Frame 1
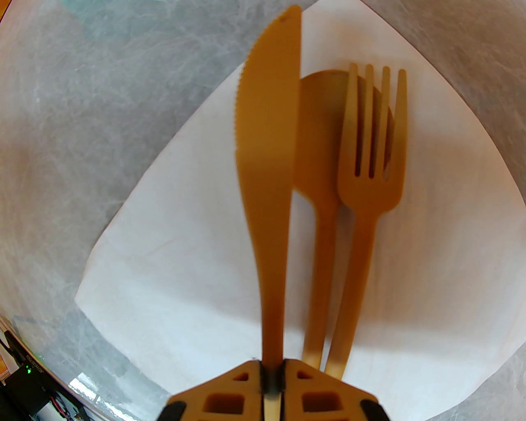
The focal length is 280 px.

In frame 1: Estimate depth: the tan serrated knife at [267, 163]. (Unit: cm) 6.0 centimetres.
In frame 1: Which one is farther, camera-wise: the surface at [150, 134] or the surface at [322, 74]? The surface at [150, 134].
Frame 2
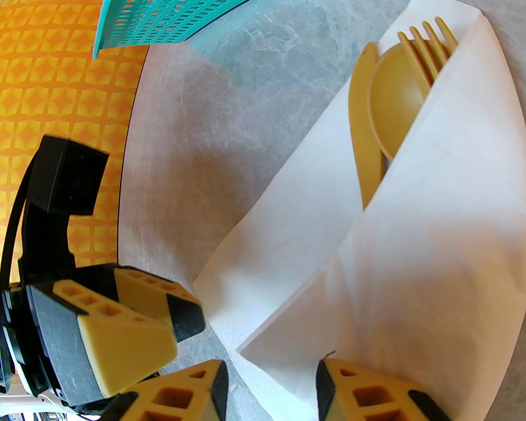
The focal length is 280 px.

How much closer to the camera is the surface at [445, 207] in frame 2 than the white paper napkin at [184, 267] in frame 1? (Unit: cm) 5.4 centimetres.
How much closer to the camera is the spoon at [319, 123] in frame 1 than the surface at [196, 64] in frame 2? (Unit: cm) 13.9 centimetres.
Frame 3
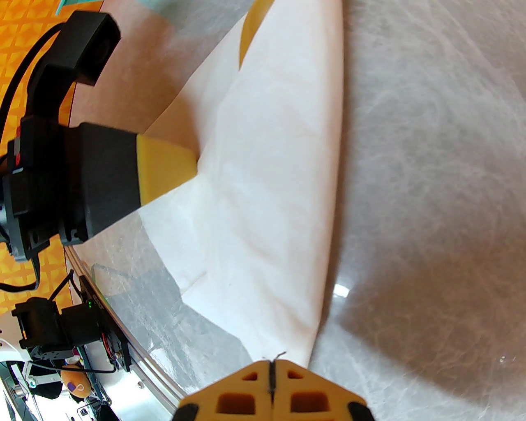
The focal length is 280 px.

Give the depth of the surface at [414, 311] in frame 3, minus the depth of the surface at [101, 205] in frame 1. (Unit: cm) -3.6 centimetres.
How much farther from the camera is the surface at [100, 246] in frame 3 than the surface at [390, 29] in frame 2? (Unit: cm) 21.5 centimetres.
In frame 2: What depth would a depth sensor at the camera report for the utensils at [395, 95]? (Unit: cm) 7.3 centimetres.
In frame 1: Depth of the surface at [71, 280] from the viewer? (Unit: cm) 14.5 centimetres.
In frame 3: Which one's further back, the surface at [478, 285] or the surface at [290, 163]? The surface at [290, 163].
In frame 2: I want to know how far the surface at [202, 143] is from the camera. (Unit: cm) 19.8 centimetres.
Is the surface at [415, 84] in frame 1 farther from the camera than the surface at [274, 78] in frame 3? No.
